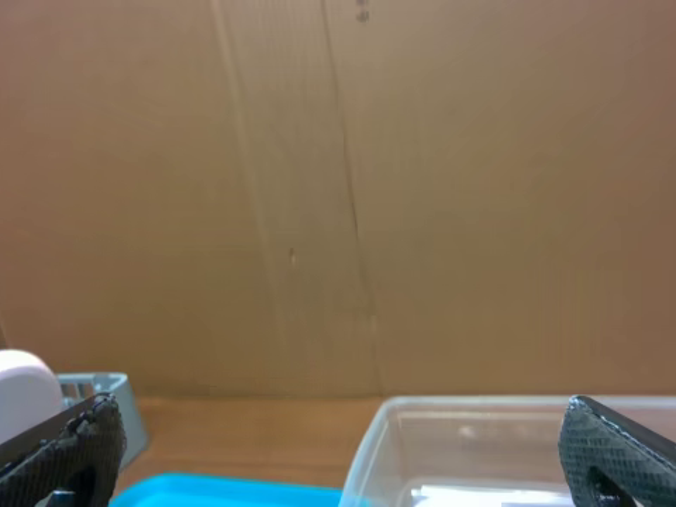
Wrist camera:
i need the depth for pixel 244,196
A rough figure will do. Reply in plain English.
Looking through the camera, pixel 244,196 is about 66 centimeters away.
please estimate depth for pixel 266,72
A rough figure will do. Reply in plain English.
Along the camera's viewing axis, pixel 266,72 is 61 centimeters out.
Distance from camera to pixel 244,178 minus distance to pixel 661,72: what is it? A rough figure will do. Reply in plain English.
The distance from the camera to pixel 244,178 exceeds that to pixel 661,72 by 16 centimeters.
Estimate the distance between the camera and pixel 69,389. A rough figure will do. Reply in plain English.
The distance from the camera to pixel 69,389 is 67 centimeters.
i need the depth for pixel 535,213
A rough figure will do. Reply in plain English.
In this image, the depth of pixel 535,213 is roughly 56 centimeters.
How far does pixel 499,320 lie from the point of view of this shot? A rough figure will do. Reply in plain English.
The picture puts pixel 499,320 at a depth of 61 centimeters.
What is the true 3D distance from pixel 266,72 to pixel 499,320? A rough figure will do. Reply in plain English.
The segment joining pixel 266,72 and pixel 499,320 has a length of 45 centimeters.
